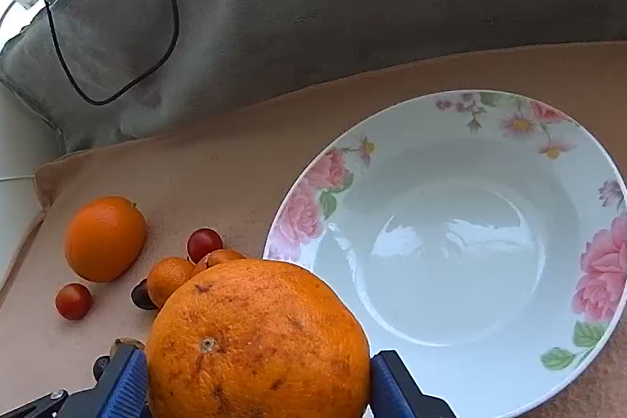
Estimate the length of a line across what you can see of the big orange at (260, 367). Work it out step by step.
Real span ≈ 6.1 cm
Edges: (148, 373), (369, 363)
Span in the image = √((369 - 148)² + (373 - 363)²) = 221 px
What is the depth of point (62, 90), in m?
0.443
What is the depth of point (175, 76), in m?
0.346
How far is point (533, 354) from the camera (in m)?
0.129
